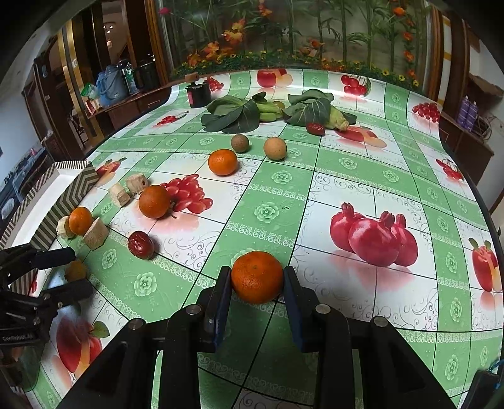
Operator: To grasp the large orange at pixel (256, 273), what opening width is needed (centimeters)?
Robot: 3.0 centimeters
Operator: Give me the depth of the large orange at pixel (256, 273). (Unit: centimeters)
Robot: 10.6 centimeters
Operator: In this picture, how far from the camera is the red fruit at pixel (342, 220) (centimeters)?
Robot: 15.4 centimeters
